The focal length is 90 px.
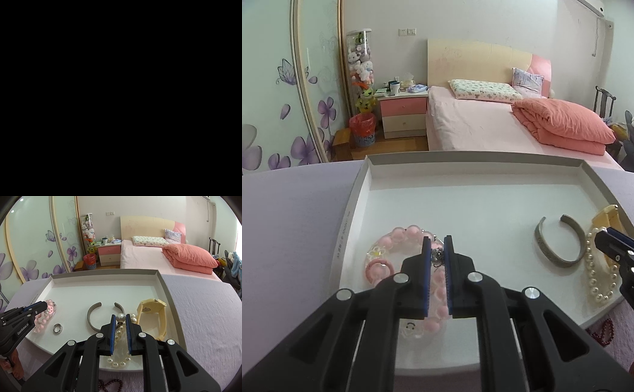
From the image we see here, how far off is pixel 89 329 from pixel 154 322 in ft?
0.362

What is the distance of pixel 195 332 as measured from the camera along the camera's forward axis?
0.119 metres

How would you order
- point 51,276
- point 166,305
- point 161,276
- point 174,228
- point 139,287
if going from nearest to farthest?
point 166,305, point 161,276, point 139,287, point 51,276, point 174,228

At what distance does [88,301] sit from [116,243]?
5.315ft

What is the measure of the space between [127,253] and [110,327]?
1.222m

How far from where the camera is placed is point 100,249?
1.573m

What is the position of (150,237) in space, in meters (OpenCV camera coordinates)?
(0.579, -1.097, 1.495)

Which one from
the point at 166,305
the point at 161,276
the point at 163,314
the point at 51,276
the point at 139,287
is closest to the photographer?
the point at 163,314

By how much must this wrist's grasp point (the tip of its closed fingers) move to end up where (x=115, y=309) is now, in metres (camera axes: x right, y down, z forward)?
(-0.011, -0.007, 0.043)

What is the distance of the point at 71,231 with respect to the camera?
1.240 metres

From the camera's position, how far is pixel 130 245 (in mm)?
1392

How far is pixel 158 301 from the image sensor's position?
13.2cm

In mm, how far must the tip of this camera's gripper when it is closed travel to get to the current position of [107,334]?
54

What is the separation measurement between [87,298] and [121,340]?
4.79 inches

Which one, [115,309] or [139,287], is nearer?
[115,309]

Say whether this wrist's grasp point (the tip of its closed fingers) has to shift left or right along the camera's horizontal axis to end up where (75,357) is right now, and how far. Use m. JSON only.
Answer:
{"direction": "left", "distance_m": 0.036}

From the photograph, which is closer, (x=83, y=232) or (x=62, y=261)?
(x=62, y=261)

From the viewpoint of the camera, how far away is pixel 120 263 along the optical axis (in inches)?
41.27

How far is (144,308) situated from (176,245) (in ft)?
3.610

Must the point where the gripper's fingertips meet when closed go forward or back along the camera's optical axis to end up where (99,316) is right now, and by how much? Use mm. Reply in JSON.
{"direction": "forward", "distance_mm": 33}

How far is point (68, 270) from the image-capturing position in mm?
1313

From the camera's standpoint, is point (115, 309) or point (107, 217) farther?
point (107, 217)

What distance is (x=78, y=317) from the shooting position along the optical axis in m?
0.162

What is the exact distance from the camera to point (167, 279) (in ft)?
0.773

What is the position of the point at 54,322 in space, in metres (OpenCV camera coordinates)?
(-0.138, 0.060, 0.151)

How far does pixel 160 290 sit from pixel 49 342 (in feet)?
0.823

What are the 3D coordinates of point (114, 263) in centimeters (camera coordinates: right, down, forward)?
(-11.8, -59.4, 177.0)
